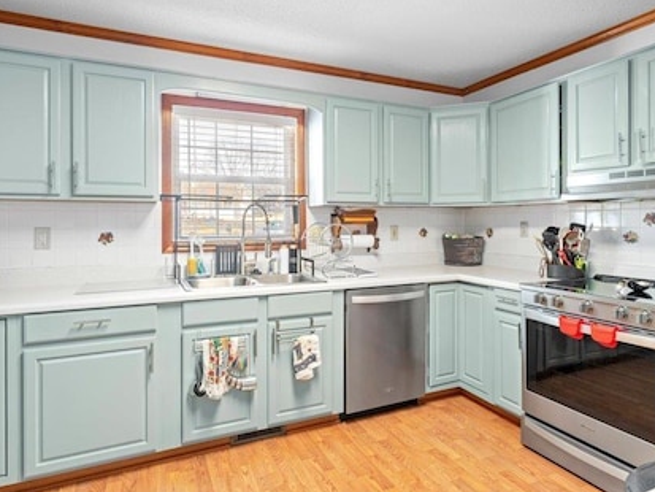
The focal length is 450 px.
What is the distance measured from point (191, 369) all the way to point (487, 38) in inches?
106

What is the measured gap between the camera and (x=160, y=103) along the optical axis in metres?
2.90

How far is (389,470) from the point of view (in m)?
2.36

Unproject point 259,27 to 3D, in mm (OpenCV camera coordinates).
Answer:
(-410, -1311, 2624)

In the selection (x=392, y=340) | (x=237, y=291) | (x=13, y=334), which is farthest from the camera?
(x=392, y=340)

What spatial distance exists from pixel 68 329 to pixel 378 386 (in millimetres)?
1813

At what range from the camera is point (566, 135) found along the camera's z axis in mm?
2715

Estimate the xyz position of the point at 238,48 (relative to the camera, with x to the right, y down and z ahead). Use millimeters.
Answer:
(-596, -1329, 2943)

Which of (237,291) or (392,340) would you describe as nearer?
(237,291)

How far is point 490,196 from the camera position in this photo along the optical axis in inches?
131

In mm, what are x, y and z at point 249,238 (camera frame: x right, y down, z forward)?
(-555, -59, 3201)

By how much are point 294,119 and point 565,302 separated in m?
2.18

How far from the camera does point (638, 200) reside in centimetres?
266

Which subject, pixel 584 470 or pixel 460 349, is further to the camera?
pixel 460 349

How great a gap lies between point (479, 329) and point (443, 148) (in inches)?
54.0

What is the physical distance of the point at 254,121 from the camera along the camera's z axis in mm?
3230

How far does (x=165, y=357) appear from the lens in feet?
7.77

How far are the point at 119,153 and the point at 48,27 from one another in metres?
0.83

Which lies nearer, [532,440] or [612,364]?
[612,364]

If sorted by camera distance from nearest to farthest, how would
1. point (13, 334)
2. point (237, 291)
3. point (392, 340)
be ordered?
point (13, 334) → point (237, 291) → point (392, 340)

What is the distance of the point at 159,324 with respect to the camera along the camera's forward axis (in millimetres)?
2341

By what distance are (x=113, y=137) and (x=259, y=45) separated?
1.11m

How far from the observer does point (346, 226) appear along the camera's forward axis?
11.2ft
